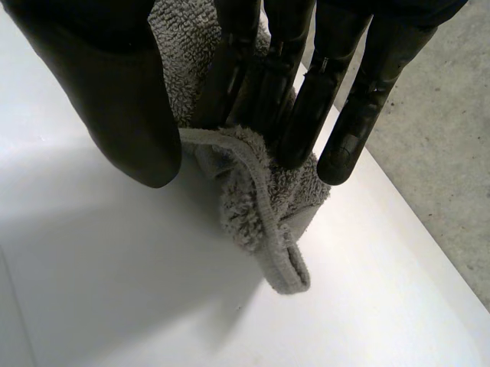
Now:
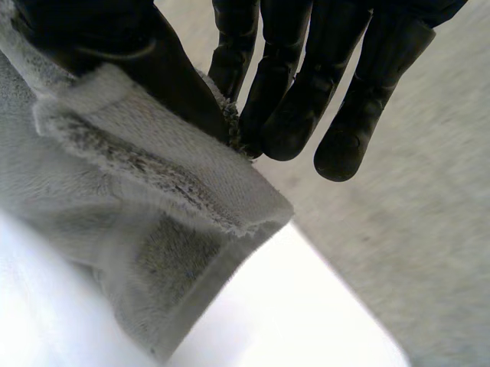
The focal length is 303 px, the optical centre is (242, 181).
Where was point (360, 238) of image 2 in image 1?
[485, 190]
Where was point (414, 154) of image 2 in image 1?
out of view
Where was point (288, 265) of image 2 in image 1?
[386, 208]
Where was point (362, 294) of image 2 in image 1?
[469, 269]
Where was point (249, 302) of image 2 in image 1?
[356, 239]
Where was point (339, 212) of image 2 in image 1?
[456, 152]
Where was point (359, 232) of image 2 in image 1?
[484, 182]
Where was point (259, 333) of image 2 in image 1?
[379, 289]
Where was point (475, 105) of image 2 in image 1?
out of view
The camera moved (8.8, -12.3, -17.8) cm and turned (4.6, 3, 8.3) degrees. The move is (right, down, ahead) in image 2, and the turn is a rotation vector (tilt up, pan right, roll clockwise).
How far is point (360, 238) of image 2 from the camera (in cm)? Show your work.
Same point in image 1: (485, 190)
Lens distortion: small
Corrected for the turn = (485, 190) rotated by (-4.6, -3, -8.3) degrees = (461, 181)
Shift in x = 461 - 360 = 101 px
Pixels from centre = 461 - 242 = 219 px
Depth = (focal length * move right - pixels from centre * move ahead) / shift = (303 * 8.8 - 219 * (-17.8)) / 101 = (2666.4 - (-3898.2)) / 101 = 6564.6 / 101 = 65.0 cm
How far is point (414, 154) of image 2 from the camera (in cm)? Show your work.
Same point in image 1: out of view, so can't triangulate
Depth ~ 57.2 cm
